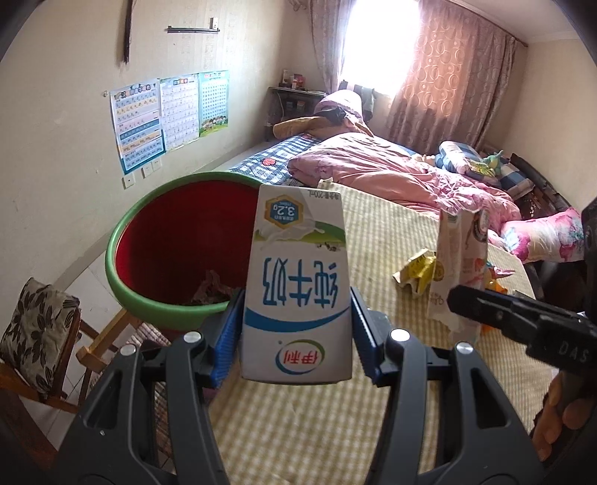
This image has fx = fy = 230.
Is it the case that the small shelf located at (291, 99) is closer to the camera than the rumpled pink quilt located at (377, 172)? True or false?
false
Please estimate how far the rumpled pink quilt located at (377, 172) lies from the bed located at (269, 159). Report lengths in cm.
Roughly 60.8 centimetres in a straight line.
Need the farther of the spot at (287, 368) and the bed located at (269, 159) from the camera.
The bed located at (269, 159) is farther.
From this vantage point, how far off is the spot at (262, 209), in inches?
Roughly 4.9 inches from the viewpoint.
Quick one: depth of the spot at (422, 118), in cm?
212.6 centimetres.
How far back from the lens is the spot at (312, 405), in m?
0.162 metres from the camera.
